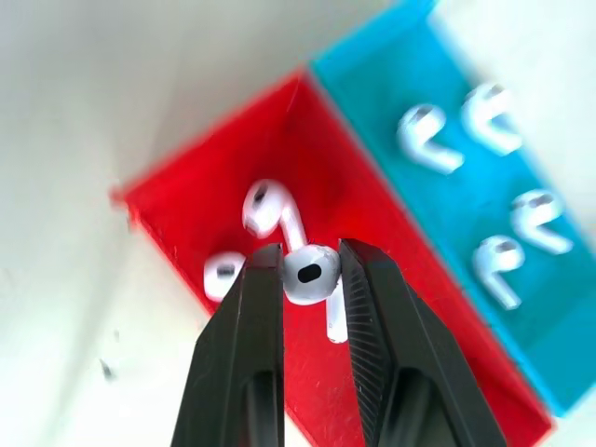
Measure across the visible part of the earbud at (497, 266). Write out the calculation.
Physical span ≈ 2.9 cm
Edges: (495, 296), (501, 236)
Span in the image = √((501 - 495)² + (296 - 236)²) = 60 px
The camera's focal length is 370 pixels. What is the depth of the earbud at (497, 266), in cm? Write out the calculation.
Depth = focal length · physical span / span in the image = 370 · 2.9 / 60 = 17.9 cm
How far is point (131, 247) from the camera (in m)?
0.153
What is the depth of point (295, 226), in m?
0.153
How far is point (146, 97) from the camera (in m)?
0.159
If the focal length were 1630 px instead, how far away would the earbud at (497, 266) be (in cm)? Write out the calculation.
Depth = focal length · physical span / span in the image = 1630 · 2.9 / 60 = 78.8 cm
